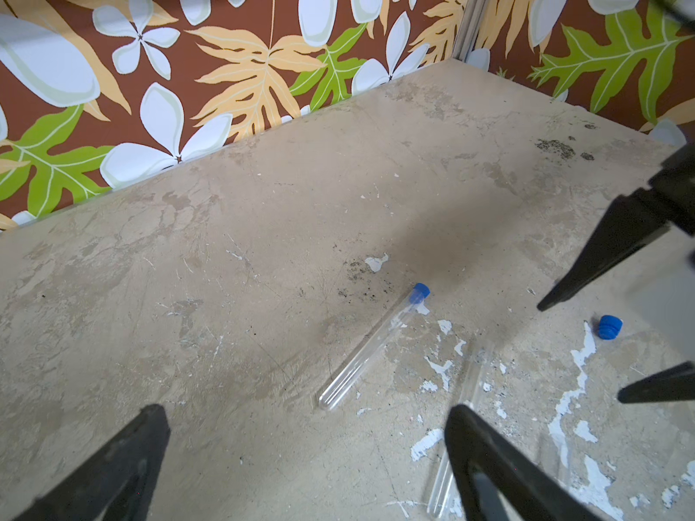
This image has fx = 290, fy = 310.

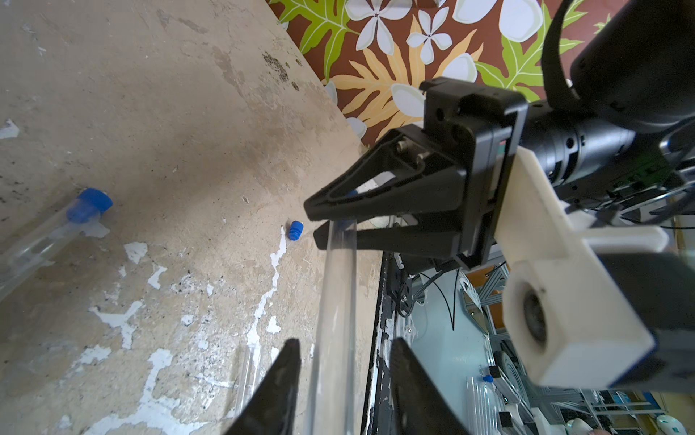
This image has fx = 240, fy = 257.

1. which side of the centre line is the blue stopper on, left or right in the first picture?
right
